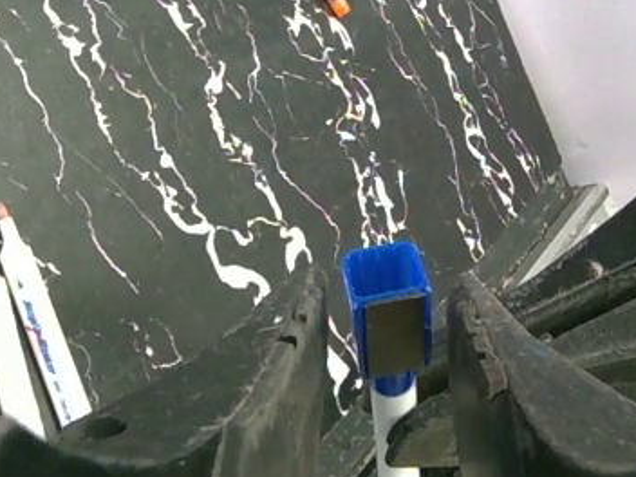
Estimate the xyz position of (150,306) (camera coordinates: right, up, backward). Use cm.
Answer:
(-7.7, -3.1, -37.9)

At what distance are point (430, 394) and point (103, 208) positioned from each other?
24.8 centimetres

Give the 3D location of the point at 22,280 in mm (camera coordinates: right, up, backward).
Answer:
(-119, -17, -331)

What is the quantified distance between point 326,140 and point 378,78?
7.5 cm

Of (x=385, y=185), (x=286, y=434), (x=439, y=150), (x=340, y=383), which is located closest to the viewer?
(x=286, y=434)

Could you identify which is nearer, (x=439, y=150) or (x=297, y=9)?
(x=297, y=9)

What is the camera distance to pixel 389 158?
20.49 inches

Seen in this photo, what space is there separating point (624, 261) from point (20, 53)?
287mm

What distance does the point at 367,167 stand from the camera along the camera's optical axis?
50.3cm

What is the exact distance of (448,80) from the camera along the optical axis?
585 mm

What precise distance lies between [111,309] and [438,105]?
30.3cm

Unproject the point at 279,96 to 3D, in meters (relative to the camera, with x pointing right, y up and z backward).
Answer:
(-0.021, 0.083, -0.458)

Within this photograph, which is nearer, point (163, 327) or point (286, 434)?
point (286, 434)

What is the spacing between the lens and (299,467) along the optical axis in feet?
0.343

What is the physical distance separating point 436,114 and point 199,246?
240 millimetres

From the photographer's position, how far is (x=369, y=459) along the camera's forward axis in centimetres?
46.6

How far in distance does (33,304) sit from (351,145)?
0.231m

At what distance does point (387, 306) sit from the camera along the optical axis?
13.4cm

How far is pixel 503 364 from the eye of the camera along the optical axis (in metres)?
0.094

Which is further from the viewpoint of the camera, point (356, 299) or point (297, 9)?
point (297, 9)

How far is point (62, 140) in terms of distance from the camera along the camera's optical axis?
36.0cm

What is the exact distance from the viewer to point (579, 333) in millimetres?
153

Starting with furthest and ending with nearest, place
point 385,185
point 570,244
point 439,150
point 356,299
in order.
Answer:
point 570,244 > point 439,150 > point 385,185 > point 356,299
